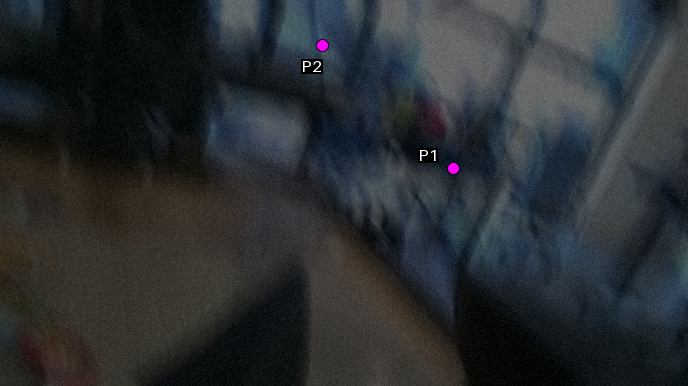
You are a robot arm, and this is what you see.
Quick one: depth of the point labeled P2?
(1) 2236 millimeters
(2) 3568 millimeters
2

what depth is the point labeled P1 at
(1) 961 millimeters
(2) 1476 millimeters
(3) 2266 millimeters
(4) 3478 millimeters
4

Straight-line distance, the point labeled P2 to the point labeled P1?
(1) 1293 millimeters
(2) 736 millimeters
1

